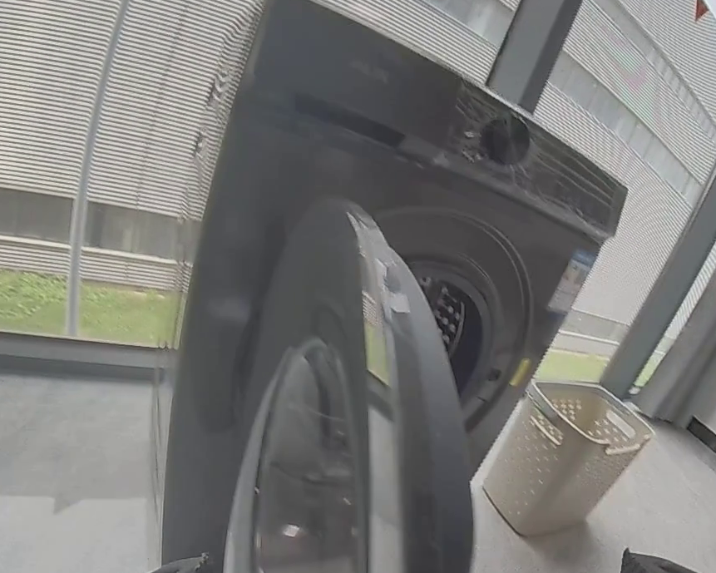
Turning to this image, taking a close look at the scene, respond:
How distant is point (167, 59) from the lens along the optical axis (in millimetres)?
867

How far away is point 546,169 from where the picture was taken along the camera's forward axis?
1.713 feet

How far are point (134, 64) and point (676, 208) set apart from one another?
215.5 centimetres

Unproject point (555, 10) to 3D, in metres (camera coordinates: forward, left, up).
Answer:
(0.972, -0.490, 0.740)

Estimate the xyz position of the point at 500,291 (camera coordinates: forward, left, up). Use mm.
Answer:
(597, -202, -4)

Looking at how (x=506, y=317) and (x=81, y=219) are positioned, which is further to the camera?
(x=81, y=219)

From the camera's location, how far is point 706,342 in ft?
6.097

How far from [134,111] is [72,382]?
2.155ft

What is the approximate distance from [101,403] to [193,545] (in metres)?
0.529

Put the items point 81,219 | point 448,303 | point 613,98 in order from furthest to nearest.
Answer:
point 613,98 > point 81,219 > point 448,303

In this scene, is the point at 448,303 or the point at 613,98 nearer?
the point at 448,303

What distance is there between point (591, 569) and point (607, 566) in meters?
0.070

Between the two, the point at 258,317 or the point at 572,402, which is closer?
the point at 258,317

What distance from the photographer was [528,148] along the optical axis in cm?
49.5

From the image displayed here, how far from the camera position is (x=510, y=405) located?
72.3cm

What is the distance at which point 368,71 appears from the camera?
396mm

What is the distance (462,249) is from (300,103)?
0.266 meters

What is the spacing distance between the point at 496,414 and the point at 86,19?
1142 millimetres

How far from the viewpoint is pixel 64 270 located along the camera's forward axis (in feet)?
3.141

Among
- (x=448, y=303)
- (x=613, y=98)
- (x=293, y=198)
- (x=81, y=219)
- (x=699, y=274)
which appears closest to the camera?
(x=293, y=198)

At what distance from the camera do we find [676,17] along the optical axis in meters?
1.232

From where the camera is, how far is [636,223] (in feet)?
5.416

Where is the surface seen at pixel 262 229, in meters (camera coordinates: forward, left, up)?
(0.431, 0.095, 0.057)
